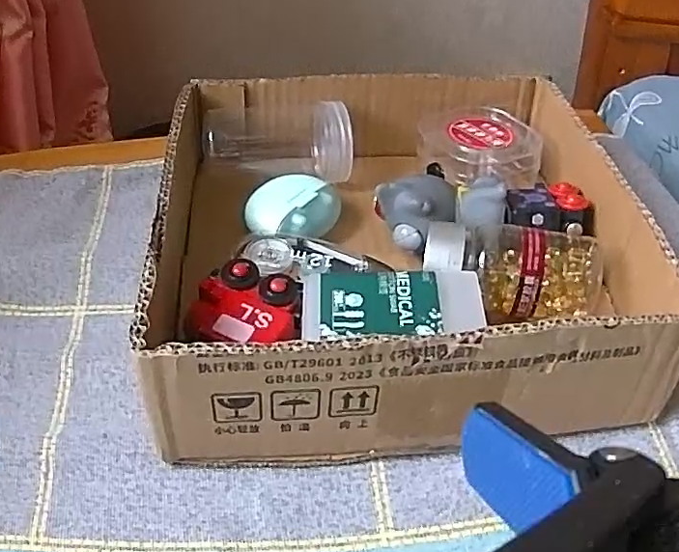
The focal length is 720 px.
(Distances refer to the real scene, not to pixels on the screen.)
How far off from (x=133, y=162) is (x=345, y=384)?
0.963 feet

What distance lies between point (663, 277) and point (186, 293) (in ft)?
0.816

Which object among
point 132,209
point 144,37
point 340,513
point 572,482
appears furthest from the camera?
point 144,37

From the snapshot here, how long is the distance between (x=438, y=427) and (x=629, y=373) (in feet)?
0.301

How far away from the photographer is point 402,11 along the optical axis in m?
1.009

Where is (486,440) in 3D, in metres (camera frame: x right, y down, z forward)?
(0.028, 0.031, 0.133)

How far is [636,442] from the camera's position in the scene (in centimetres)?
33.7

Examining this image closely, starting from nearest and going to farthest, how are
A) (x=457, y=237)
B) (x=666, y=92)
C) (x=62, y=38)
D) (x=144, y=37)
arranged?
(x=457, y=237) < (x=62, y=38) < (x=666, y=92) < (x=144, y=37)

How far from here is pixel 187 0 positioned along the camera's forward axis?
96.4 centimetres

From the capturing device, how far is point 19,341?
369mm

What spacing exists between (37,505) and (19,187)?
0.261 m

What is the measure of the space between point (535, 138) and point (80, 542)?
0.355 metres

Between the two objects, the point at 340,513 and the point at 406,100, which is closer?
the point at 340,513

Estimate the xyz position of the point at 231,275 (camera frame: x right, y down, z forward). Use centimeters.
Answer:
(-5.3, 0.0, 34.8)

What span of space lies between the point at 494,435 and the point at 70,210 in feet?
1.294

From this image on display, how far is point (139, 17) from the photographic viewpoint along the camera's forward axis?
3.185 feet

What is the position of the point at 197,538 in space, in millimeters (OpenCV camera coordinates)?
(-59, 115, 295)

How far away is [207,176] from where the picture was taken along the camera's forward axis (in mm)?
470

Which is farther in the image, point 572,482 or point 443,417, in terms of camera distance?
point 443,417

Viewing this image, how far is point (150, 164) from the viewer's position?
505mm

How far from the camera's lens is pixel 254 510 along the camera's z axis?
12.11 inches

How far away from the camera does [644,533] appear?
0.088m

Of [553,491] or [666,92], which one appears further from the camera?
[666,92]
